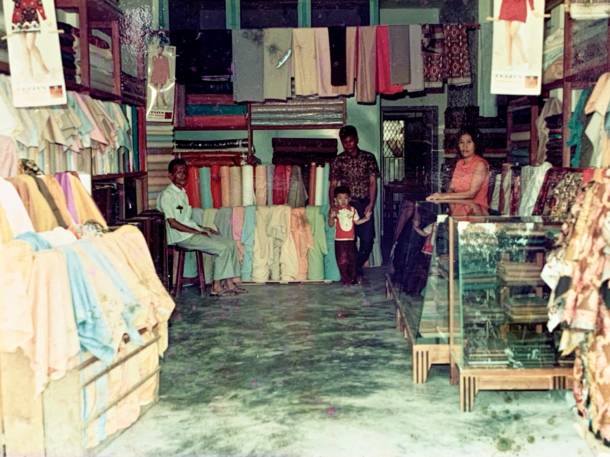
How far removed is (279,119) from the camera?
8367 millimetres

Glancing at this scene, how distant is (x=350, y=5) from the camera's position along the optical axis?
31.3ft

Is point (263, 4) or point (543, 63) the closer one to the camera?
point (543, 63)

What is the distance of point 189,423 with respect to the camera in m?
3.66

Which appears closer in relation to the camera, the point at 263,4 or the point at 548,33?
the point at 548,33

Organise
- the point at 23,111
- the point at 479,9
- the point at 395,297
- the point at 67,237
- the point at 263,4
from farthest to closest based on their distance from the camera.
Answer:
1. the point at 263,4
2. the point at 479,9
3. the point at 395,297
4. the point at 23,111
5. the point at 67,237

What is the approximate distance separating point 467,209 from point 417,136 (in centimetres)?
780

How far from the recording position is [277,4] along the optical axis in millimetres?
9781

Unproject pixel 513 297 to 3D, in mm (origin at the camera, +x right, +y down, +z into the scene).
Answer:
(1134, 376, 3857)

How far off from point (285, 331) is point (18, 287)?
290 cm

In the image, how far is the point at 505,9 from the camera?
412 centimetres

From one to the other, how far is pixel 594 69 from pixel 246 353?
314 cm

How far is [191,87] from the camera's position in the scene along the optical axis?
8250 mm

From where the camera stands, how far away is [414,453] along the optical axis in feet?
10.6

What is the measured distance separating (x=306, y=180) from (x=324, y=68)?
51.8 inches

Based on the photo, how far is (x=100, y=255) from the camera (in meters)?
3.37

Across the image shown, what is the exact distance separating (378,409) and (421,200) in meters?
2.92

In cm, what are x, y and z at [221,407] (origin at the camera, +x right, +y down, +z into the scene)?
(-46, 99, 390)

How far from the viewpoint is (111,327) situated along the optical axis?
3238 mm

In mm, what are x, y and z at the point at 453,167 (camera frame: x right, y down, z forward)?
(1813, -747, 8641)

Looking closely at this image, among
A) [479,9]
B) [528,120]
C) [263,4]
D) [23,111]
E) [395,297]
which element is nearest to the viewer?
[23,111]

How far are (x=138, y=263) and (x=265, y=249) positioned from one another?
403 centimetres
